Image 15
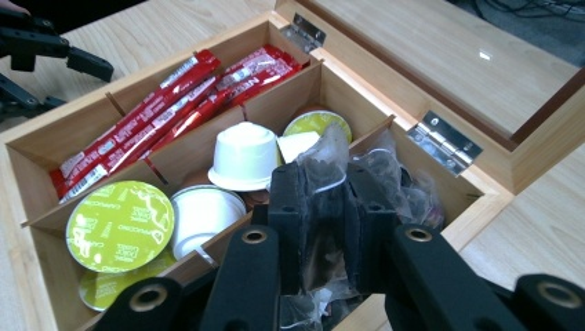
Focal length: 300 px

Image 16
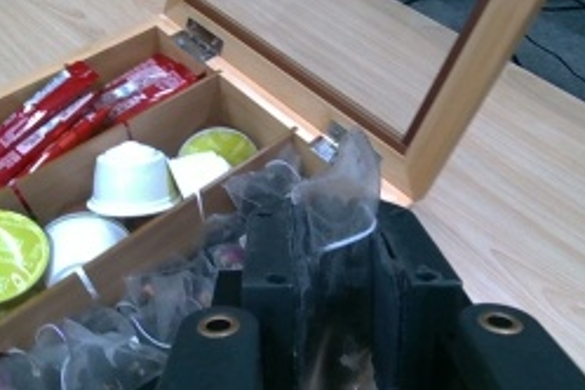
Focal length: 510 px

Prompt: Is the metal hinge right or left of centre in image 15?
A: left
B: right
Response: B

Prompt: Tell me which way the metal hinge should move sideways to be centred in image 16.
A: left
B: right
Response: B

